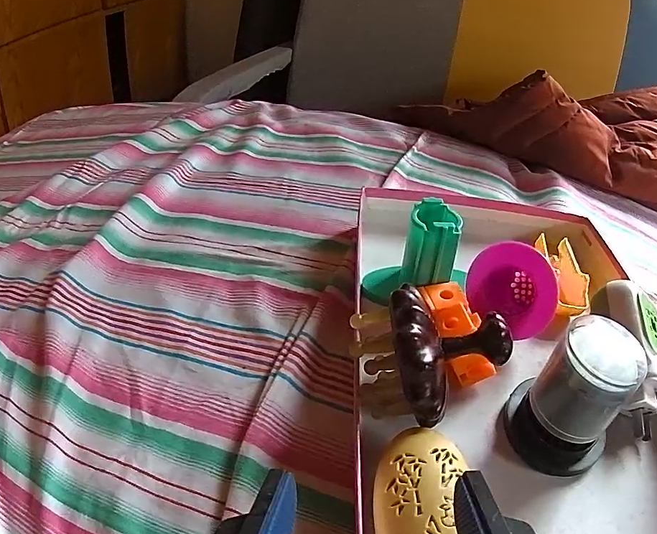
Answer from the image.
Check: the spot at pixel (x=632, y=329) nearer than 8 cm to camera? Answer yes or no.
No
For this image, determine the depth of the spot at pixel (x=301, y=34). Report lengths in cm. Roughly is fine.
99 cm
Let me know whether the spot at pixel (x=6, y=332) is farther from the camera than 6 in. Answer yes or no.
Yes
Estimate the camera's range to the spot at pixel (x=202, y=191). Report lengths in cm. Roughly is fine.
39 cm
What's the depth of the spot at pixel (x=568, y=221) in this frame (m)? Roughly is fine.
0.32 m
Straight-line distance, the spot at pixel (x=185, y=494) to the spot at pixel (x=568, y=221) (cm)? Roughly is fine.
33 cm
